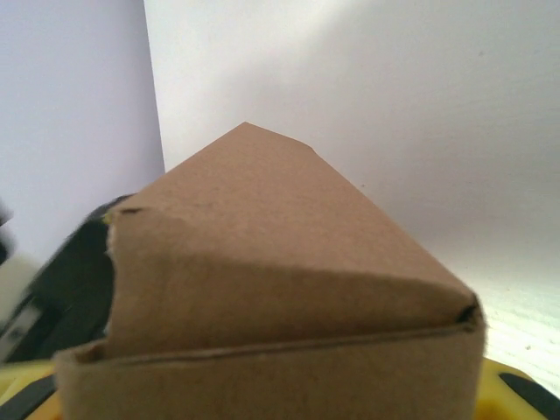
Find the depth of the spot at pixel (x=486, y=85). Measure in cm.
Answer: About 13.5 centimetres
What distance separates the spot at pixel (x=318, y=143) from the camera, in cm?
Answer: About 23.2 centimetres
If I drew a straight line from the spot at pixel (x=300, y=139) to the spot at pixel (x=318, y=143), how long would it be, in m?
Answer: About 0.023 metres
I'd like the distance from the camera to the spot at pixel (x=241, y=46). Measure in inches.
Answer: About 12.1 inches
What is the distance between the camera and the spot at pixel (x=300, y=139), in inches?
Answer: About 9.9 inches
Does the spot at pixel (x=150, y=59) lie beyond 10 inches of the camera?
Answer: Yes
